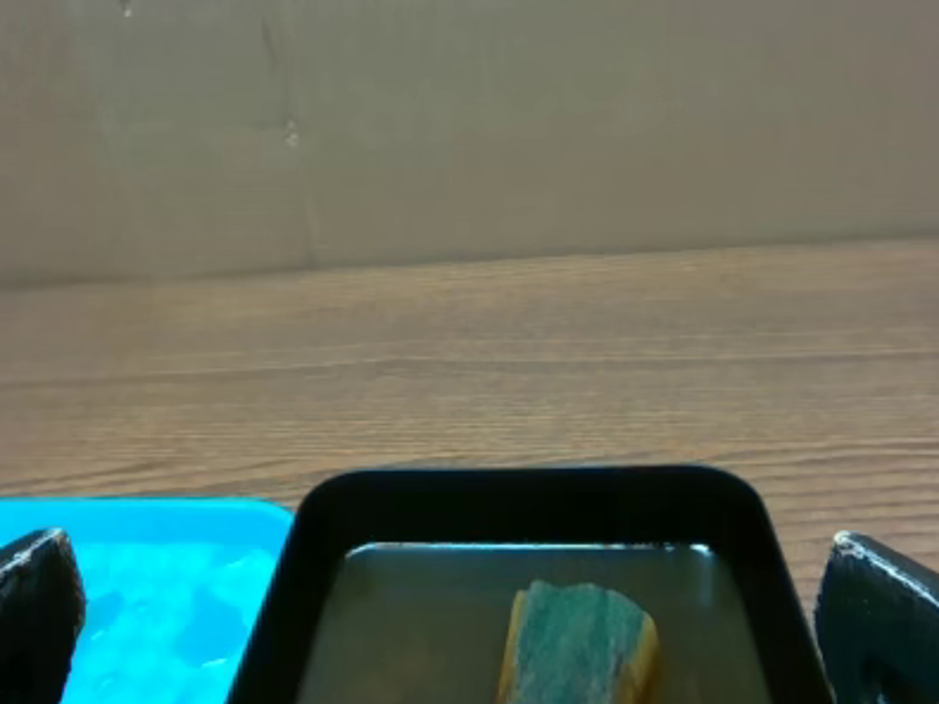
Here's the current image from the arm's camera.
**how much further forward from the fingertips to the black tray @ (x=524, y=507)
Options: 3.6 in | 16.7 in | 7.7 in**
7.7 in

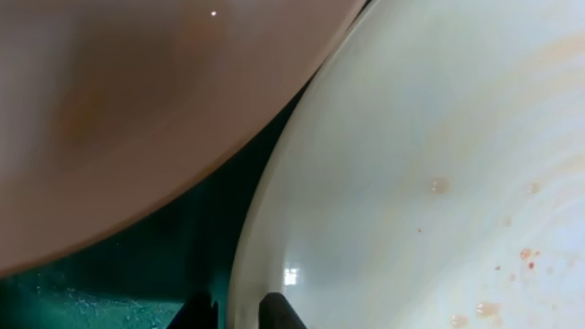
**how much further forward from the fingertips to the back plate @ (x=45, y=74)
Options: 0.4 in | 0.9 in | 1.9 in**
0.4 in

